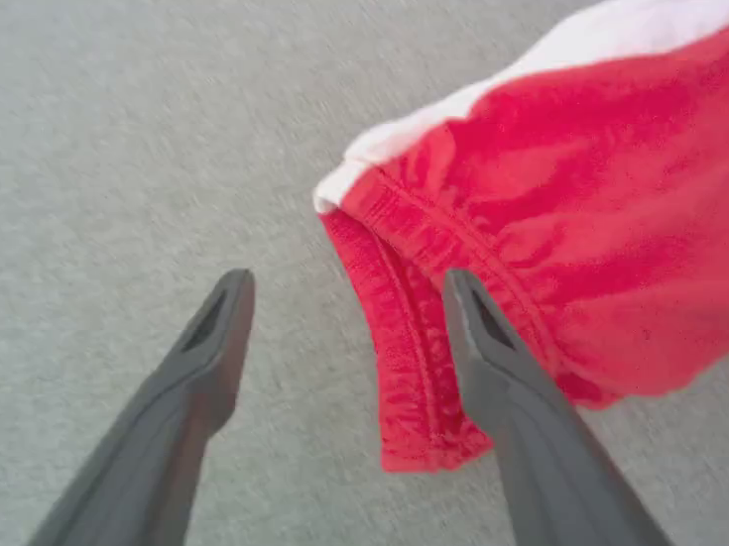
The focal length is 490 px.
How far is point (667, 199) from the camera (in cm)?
18.0
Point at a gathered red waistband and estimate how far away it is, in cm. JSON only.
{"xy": [410, 346], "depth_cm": 15.2}
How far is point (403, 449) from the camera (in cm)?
14.6
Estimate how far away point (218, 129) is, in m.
0.209
